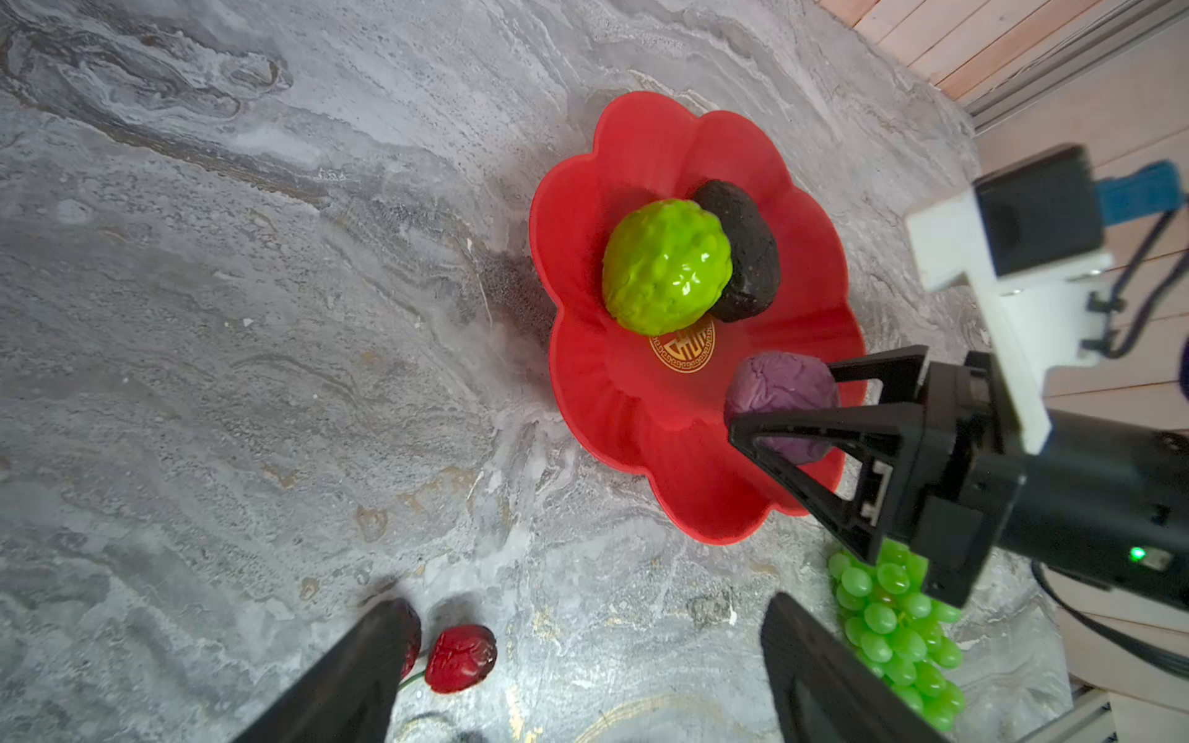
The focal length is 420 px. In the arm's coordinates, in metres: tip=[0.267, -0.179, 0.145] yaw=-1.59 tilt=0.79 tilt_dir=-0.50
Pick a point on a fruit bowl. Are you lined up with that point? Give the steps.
Fruit bowl: at (649, 147)
Spot straight below the gripper: (465, 547)
Gap right in the image: about 0.095 m
Gap up in the image: about 0.221 m
Image right, in the arm's axes = (cos(yaw), sin(yaw)) = (cos(-1.59), sin(-1.59)) = (-0.019, -1.000)
Image up, in the arm's axes = (-sin(yaw), cos(yaw)) = (1.000, -0.019)
Move = gap right * image right + gap up * image up = 0.095 * (-0.019, -1.000) + 0.221 * (1.000, -0.019) = (0.219, -0.099) m
Goal = tip + move = (0.267, -0.179) + (0.219, -0.099) = (0.486, -0.278) m
Distance to move = sqrt(0.219^2 + (-0.099)^2) = 0.240 m
Lined up (within 0.02 m)? 0.240 >= 0.02, so no
